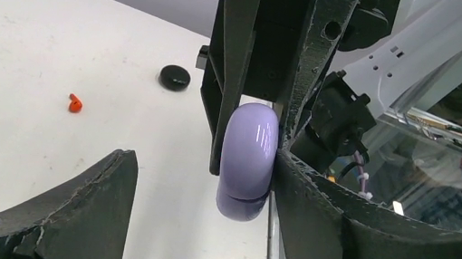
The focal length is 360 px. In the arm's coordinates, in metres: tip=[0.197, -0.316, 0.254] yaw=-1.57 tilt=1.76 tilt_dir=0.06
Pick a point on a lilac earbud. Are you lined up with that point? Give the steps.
Lilac earbud: pixel (251, 137)
Going straight down, the gripper lands: below the image
Gap right in the image ≈ 0.013 m
Gap up in the image ≈ -0.003 m
Image right, in the arm's axes = (cos(yaw), sin(yaw)) = (cos(-1.57), sin(-1.57)) = (0.001, -1.000)
Image up, in the arm's axes = (-sin(yaw), cos(yaw)) = (1.000, 0.001)
Move = gap right × image right + gap up × image up = 0.013 × (0.001, -1.000) + (-0.003) × (1.000, 0.001) = (-0.003, -0.013) m
New position = tip + move = (0.197, -0.316) + (-0.003, -0.013) = (0.194, -0.329) m
Distance to move = √((-0.003)² + (-0.013)²) = 0.013 m
Lined up (within 0.02 m)? 0.013 < 0.02, so yes
